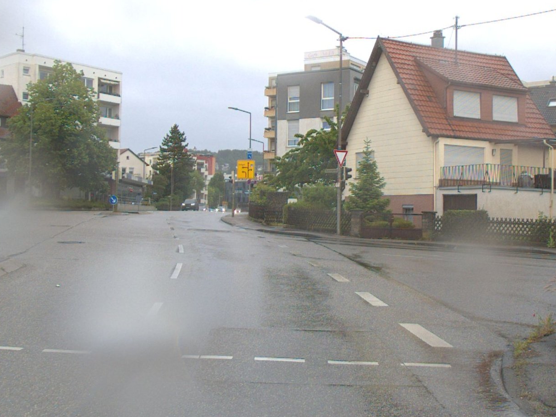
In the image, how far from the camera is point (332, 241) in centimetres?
2700

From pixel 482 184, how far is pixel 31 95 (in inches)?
2135

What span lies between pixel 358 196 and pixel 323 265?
16.0m

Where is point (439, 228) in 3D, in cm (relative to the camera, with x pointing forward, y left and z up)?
(2851, -632, -75)

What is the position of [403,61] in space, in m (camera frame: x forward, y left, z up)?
(35.04, -6.05, 6.75)

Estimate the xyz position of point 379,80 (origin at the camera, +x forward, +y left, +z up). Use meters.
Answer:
(36.37, -5.08, 6.06)

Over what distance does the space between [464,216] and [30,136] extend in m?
52.1

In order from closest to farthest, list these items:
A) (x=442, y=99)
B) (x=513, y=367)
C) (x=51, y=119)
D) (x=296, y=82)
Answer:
(x=513, y=367) < (x=442, y=99) < (x=296, y=82) < (x=51, y=119)

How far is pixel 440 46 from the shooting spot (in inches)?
1472

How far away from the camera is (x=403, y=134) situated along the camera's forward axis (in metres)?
34.7

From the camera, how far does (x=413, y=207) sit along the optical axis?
34043 mm

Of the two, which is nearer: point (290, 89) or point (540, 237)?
point (540, 237)

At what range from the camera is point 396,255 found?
20394 millimetres

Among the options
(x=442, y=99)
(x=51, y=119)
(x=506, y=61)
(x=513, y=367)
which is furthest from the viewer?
(x=51, y=119)

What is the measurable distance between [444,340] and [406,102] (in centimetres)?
2718

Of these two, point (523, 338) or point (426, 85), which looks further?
point (426, 85)

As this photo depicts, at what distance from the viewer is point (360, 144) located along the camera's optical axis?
3787 centimetres

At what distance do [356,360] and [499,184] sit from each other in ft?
94.0

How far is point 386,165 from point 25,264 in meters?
23.6

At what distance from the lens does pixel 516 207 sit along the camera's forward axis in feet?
100

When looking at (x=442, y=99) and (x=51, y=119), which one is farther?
(x=51, y=119)

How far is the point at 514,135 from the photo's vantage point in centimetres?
3474

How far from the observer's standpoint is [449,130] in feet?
108
